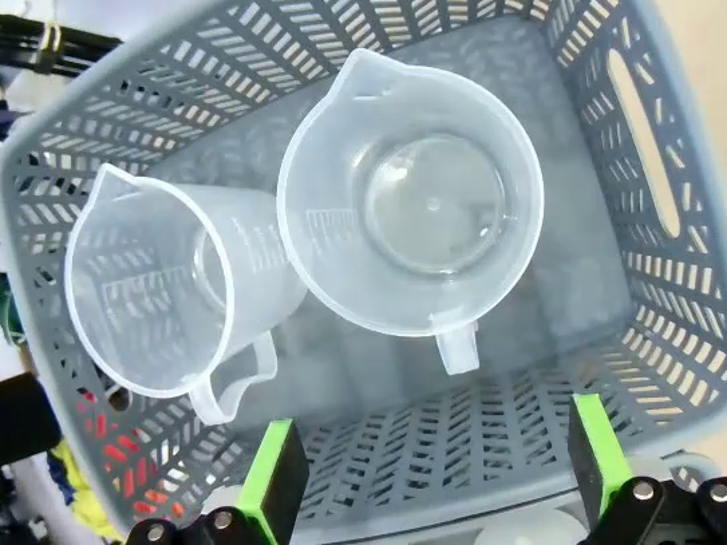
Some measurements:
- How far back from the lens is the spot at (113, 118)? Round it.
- I'd say 22 centimeters.
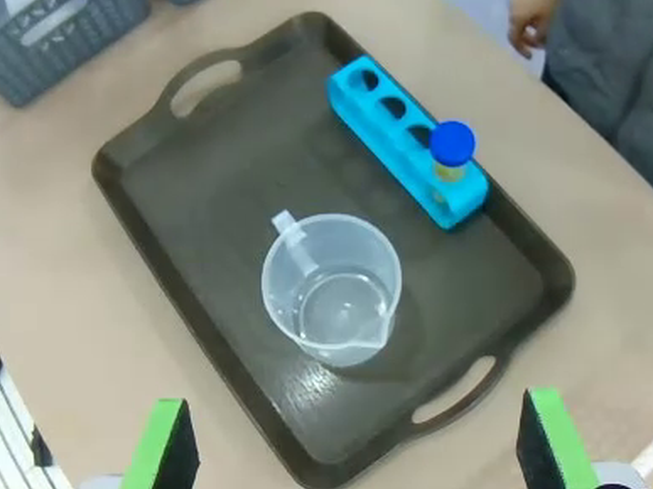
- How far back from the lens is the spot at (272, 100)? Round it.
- I'd say 60 centimeters.
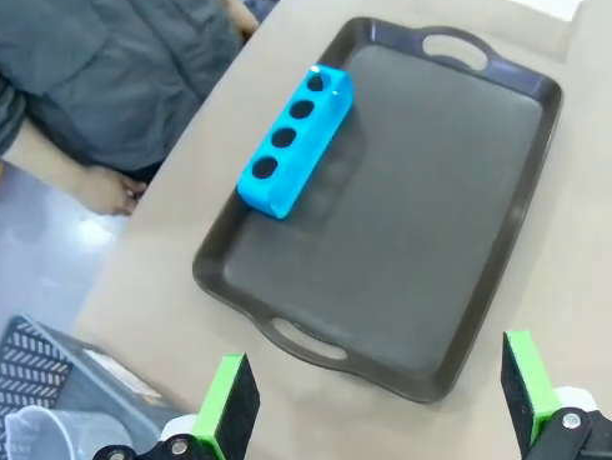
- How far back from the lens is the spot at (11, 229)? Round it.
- I'd say 179 centimeters.
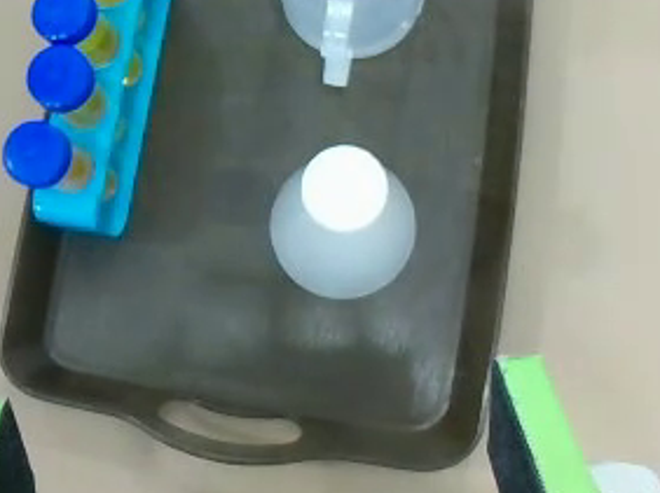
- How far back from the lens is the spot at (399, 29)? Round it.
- I'd say 48 centimeters.
